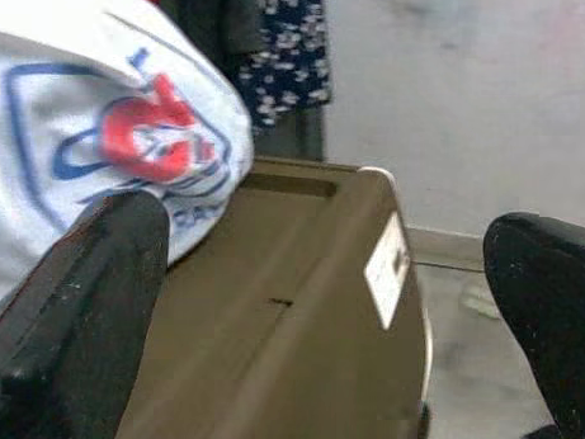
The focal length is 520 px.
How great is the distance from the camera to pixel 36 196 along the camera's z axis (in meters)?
0.279

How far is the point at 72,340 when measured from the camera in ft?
0.203

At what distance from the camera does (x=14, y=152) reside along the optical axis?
27.1cm

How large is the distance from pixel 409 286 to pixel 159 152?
0.775 ft

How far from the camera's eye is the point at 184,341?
292mm

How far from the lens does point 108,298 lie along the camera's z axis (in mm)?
72

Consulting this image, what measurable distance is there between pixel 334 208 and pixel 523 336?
0.308 meters

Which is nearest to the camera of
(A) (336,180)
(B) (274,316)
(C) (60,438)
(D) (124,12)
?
(C) (60,438)

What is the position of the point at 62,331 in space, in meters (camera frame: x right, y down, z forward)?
(-0.027, 0.013, 0.061)

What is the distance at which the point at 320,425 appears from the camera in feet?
0.974

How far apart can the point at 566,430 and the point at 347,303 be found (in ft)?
0.867

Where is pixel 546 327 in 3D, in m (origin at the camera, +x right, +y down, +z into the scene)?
(0.040, 0.017, 0.082)

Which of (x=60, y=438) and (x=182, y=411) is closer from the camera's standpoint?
(x=60, y=438)

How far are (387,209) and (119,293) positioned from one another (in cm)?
35.8

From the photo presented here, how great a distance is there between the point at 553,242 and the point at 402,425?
35.8cm

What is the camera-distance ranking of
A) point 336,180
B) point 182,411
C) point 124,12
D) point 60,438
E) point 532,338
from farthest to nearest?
1. point 336,180
2. point 124,12
3. point 182,411
4. point 532,338
5. point 60,438

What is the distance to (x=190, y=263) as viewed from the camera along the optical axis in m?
0.368

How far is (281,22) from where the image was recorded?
111.4 cm

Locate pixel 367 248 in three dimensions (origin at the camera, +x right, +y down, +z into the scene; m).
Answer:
(0.055, 0.021, 0.379)

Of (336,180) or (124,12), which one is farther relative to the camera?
(336,180)

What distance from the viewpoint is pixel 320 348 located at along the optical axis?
12.09 inches

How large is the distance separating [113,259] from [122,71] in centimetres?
26.8

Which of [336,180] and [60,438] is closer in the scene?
[60,438]
